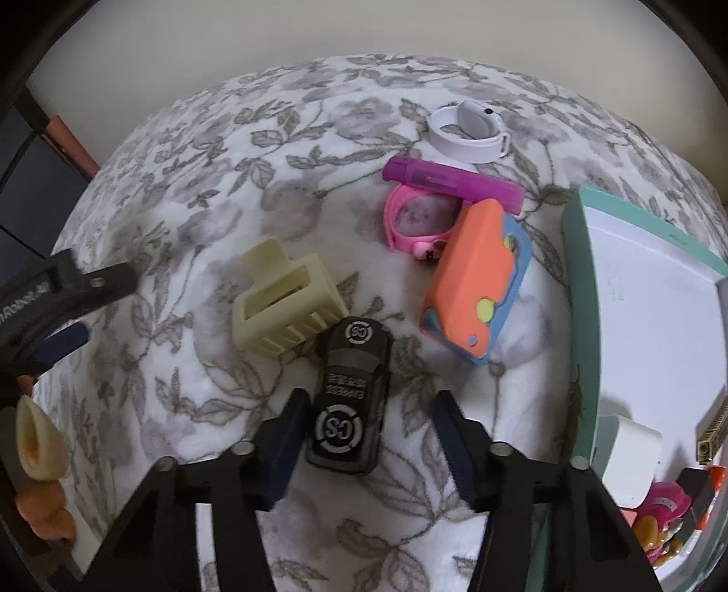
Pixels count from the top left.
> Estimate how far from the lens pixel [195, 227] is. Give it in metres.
0.187 metres
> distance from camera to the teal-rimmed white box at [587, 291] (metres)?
0.106 metres
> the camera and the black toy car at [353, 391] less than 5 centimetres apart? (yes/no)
No
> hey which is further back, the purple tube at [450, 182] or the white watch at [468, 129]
The white watch
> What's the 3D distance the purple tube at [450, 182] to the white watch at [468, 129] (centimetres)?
9.2 centimetres
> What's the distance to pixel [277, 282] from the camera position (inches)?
5.1 inches
